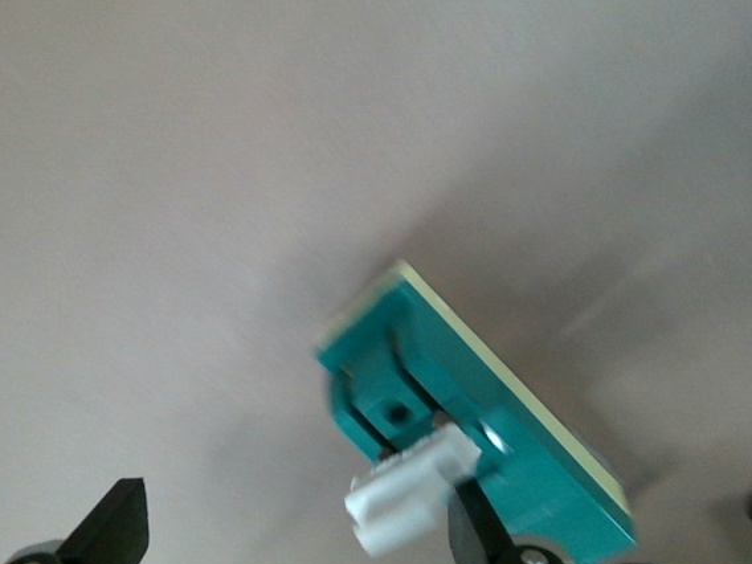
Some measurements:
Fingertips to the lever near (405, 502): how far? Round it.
About 4 centimetres.
